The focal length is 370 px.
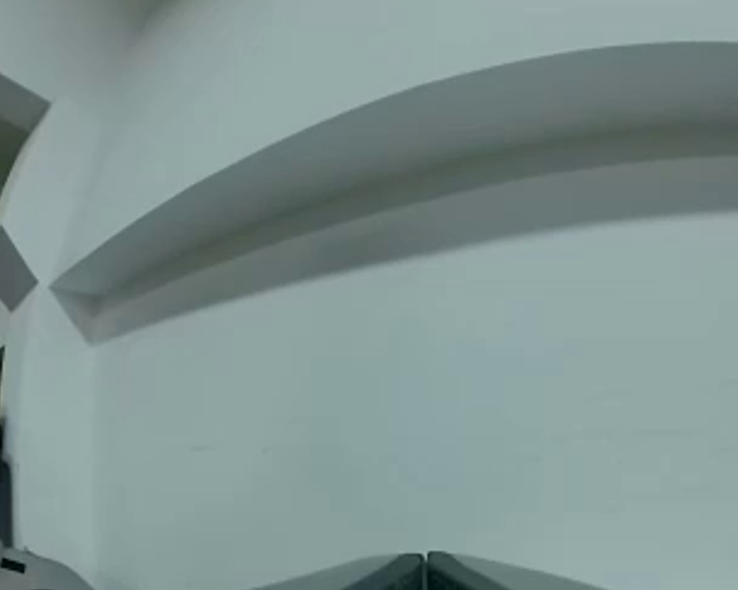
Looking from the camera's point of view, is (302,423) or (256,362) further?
(256,362)

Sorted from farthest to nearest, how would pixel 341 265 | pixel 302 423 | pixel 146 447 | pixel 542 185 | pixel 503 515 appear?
1. pixel 146 447
2. pixel 341 265
3. pixel 302 423
4. pixel 542 185
5. pixel 503 515

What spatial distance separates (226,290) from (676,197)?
0.774 metres

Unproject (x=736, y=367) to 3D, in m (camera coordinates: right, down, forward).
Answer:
(0.433, 0.064, 0.300)

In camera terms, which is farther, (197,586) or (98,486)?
(98,486)

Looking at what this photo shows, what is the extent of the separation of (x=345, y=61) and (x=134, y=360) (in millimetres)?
797

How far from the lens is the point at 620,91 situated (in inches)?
15.46

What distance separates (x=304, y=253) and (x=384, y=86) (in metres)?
0.304

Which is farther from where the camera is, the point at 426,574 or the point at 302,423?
the point at 302,423

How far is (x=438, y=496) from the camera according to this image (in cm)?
42.2

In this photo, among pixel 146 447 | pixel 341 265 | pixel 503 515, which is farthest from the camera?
pixel 146 447

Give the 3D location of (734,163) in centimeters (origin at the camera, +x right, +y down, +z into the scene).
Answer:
(49.4, -21.7, 36.7)

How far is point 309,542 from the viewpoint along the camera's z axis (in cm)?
48.6

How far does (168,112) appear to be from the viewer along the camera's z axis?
0.803 meters

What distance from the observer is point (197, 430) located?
0.666 metres

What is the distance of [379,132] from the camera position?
0.517 metres

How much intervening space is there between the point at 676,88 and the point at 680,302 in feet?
0.931

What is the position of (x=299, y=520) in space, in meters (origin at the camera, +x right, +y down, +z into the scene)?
(-0.120, 0.348, 0.506)

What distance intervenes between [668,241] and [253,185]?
0.633 m

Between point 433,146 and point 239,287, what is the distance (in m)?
0.436

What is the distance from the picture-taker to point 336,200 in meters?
0.659

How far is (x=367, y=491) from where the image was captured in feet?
1.539

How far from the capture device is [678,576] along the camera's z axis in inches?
9.82
